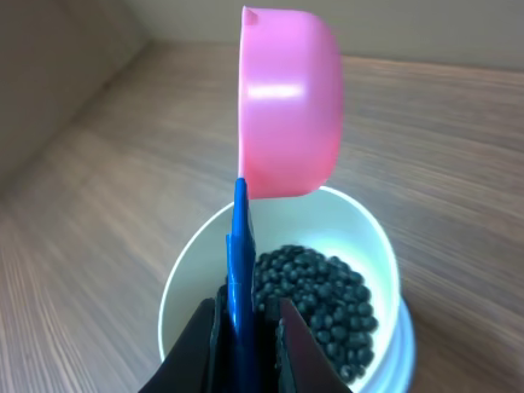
The length of the pink scoop seen at (x=290, y=82) is about 6.9 cm.
The breadth of the pink scoop seen at (x=290, y=82) is about 3.7 cm.
Of the pink scoop seen at (x=290, y=82) and the white bowl seen at (x=321, y=221), the lower depth value goes to the pink scoop.
